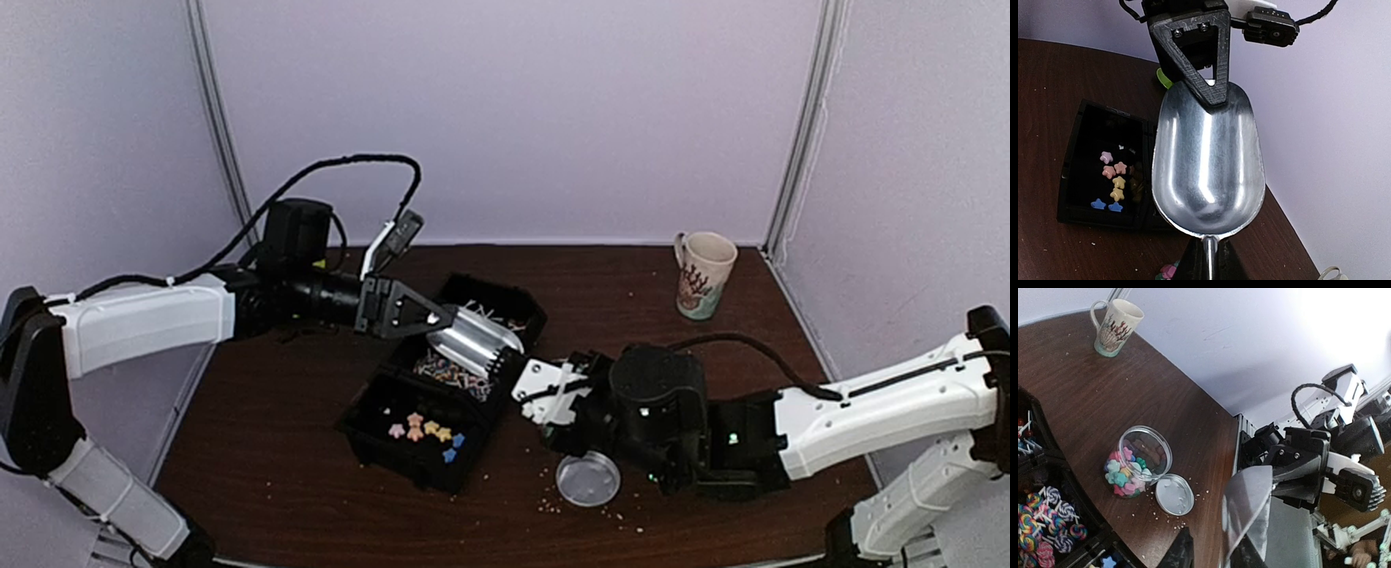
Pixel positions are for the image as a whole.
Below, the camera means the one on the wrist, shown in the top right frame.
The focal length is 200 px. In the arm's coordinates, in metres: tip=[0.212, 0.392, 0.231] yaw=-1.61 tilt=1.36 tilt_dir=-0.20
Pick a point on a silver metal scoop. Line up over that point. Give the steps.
Silver metal scoop: pixel (1204, 169)
Spot straight below the gripper: (1210, 244)
Gap right in the image: about -0.012 m
Gap up in the image: about 0.041 m
Image right, in the arm's axes = (cos(yaw), sin(yaw)) = (cos(-1.61), sin(-1.61)) = (-0.039, -0.999)
Image up, in the arm's axes = (-sin(yaw), cos(yaw)) = (0.999, -0.039)
Move = gap right * image right + gap up * image up = -0.012 * (-0.039, -0.999) + 0.041 * (0.999, -0.039) = (0.041, 0.010) m
New position = tip + move = (0.212, 0.392) + (0.041, 0.010) = (0.253, 0.402) m
Length of the move = sqrt(0.041^2 + 0.010^2) = 0.042 m
Already lined up (within 0.02 m)? 0.042 >= 0.02, so no
